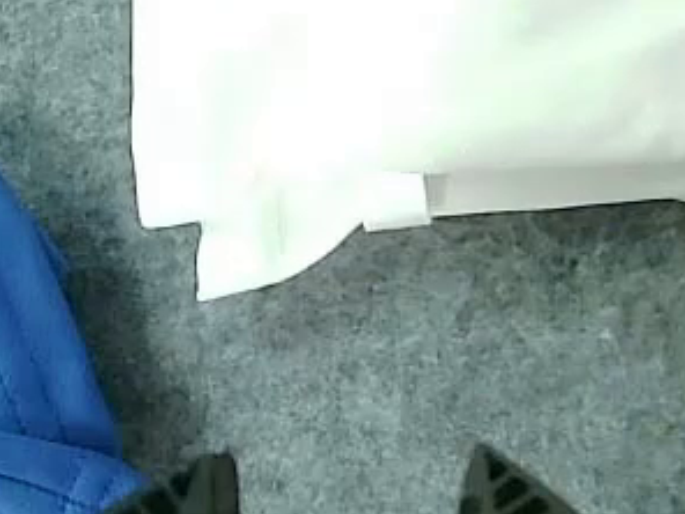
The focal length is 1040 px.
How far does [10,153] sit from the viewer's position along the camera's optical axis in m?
0.234

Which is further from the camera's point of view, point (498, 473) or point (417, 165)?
point (417, 165)

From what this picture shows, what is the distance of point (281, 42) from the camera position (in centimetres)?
21.6

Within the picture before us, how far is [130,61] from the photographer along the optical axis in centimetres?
23.2

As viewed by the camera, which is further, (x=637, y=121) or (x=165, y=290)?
(x=165, y=290)

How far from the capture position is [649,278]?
0.220 m

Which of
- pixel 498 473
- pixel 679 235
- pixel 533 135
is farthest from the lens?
pixel 679 235

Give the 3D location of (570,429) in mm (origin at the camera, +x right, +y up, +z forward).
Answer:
(48, -37, 222)

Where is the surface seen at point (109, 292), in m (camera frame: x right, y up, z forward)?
(-0.052, -0.008, 0.233)

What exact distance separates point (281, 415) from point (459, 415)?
1.53 inches

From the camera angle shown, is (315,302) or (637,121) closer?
(637,121)

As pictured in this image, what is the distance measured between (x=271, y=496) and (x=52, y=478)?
0.051 m

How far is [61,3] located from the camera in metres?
0.232

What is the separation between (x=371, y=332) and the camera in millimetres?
226

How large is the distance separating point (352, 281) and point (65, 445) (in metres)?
0.069

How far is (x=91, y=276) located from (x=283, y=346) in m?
0.046

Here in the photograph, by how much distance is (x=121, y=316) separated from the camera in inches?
9.15

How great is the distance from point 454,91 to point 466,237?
0.037 m

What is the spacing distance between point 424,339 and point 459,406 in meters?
0.016

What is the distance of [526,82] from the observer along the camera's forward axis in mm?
197

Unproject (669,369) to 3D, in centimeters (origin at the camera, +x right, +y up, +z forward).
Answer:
(6.8, -2.4, 22.0)

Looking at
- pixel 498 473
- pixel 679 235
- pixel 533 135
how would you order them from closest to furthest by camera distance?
pixel 498 473
pixel 533 135
pixel 679 235

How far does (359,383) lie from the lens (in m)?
0.226
